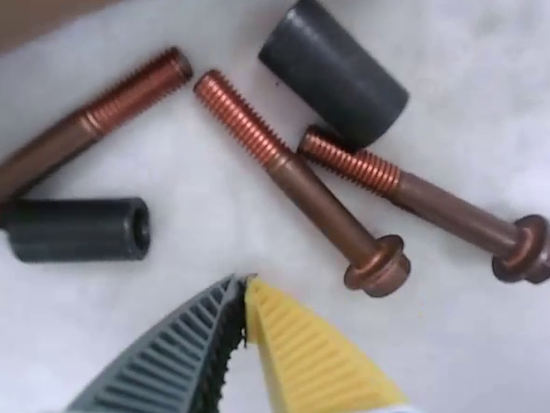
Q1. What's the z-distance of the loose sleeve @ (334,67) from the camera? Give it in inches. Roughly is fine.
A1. 4 in

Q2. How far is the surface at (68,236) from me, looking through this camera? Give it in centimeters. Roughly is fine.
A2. 12 cm

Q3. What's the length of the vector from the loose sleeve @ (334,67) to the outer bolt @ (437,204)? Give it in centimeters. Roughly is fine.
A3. 5 cm

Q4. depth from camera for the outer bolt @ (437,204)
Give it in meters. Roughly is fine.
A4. 0.12 m

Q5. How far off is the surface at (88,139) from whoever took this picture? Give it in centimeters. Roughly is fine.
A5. 12 cm

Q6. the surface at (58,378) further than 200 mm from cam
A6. no

